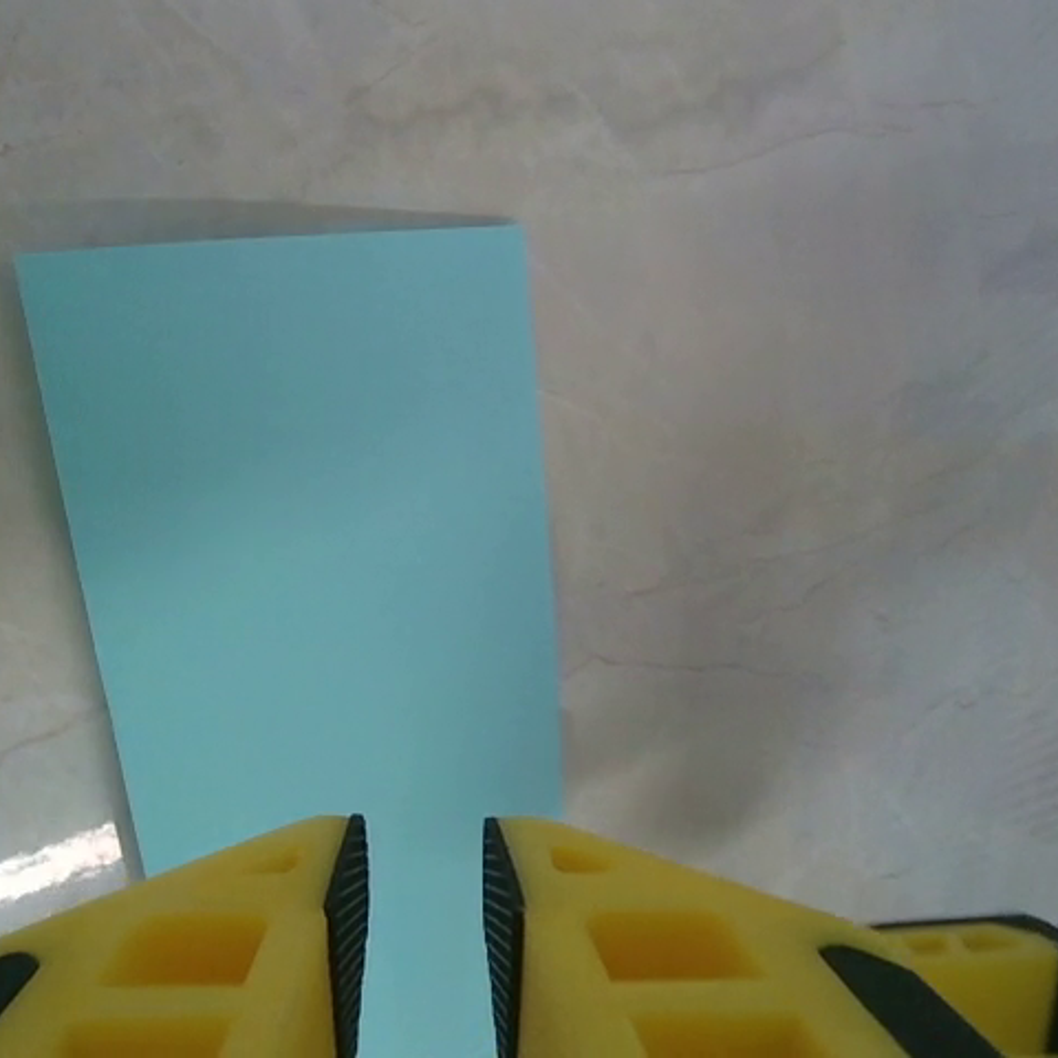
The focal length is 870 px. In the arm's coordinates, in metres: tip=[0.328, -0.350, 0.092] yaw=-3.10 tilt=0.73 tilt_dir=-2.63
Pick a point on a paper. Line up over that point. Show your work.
Paper: pixel (309, 530)
Spot straight below the gripper: (174, 698)
Error right in the picture ≈ 0.025 m
Error up in the picture ≈ 0.026 m
Picture right, in the arm's axes = (cos(yaw), sin(yaw)) = (cos(-3.10), sin(-3.10)) = (-0.999, -0.042)
Picture up, in the arm's axes = (-sin(yaw), cos(yaw)) = (0.042, -0.999)
Move = error right * picture right + error up * picture up = 0.025 * (-0.999, -0.042) + 0.026 * (0.042, -0.999) = (-0.024, -0.027) m
Target = tip + move = (0.328, -0.350) + (-0.024, -0.027) = (0.304, -0.377) m
Length of the move = sqrt((-0.024)^2 + (-0.027)^2) = 0.036 m
Lined up before the move (within 0.02 m)? 0.036 >= 0.02, so no
